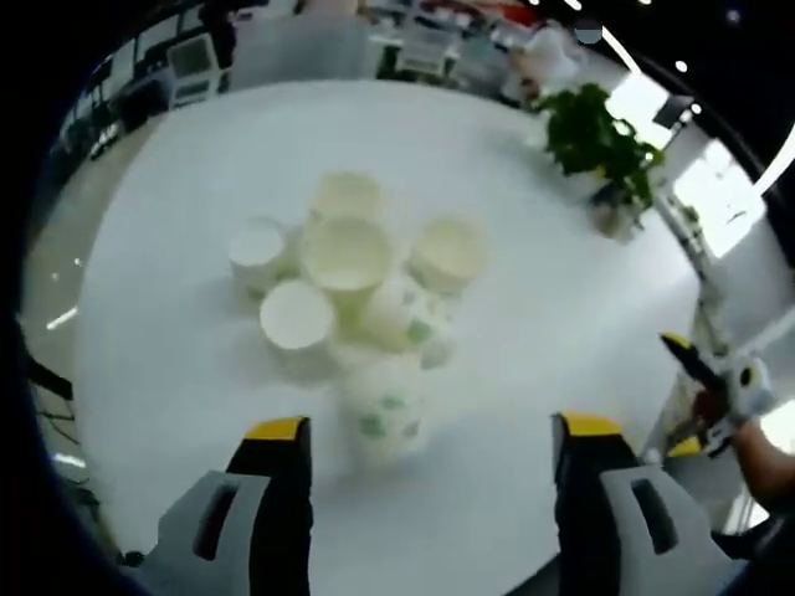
1. width of the white paper cup located at (x=449, y=253)? Use a full sentence.
A gripper closing on the white paper cup located at (x=449, y=253) needs an opening of about 6.1 centimetres.
2. Out of the white paper cup located at (x=449, y=253) and the potted plant located at (x=598, y=143), which is closer in? Use a full sentence.
Weighing the white paper cup located at (x=449, y=253) against the potted plant located at (x=598, y=143) for camera distance, the nearer is the white paper cup.
